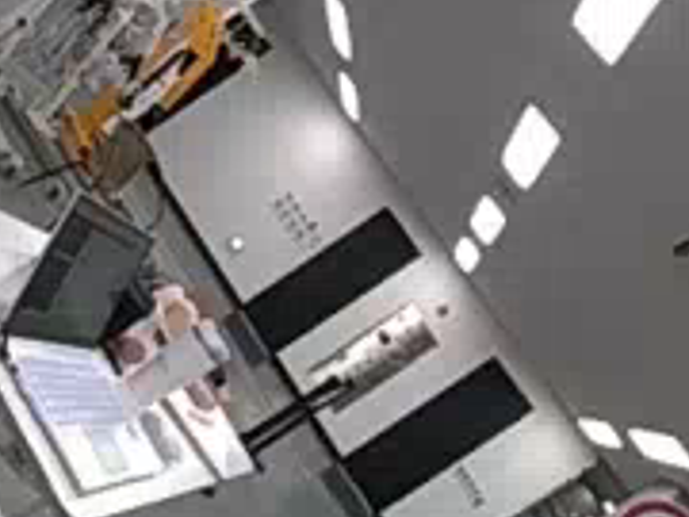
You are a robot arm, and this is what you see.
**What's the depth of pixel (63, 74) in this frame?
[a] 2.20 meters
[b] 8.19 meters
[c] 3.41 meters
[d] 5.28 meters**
[d]

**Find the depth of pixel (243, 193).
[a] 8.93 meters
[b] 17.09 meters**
[a]

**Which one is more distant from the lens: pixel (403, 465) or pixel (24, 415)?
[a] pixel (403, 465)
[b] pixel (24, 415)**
[a]

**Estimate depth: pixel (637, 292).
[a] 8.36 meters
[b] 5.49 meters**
[b]

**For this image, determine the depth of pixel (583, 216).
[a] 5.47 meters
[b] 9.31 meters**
[a]

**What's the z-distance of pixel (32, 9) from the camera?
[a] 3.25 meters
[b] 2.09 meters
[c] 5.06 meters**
[c]

